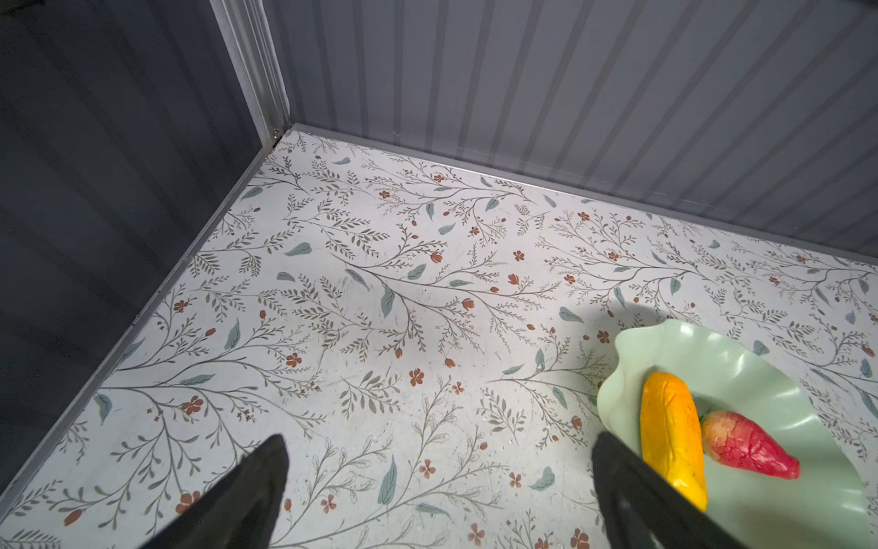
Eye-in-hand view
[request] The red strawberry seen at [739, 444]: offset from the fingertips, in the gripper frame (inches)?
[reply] right 11.0; down 6.7; forward 4.8
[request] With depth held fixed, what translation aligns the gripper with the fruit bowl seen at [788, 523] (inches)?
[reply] right 12.1; down 8.5
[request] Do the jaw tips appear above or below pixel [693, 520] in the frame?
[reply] Above.
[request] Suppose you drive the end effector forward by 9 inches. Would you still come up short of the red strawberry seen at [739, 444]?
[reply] No.
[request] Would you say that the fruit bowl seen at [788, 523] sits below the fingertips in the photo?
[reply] Yes.
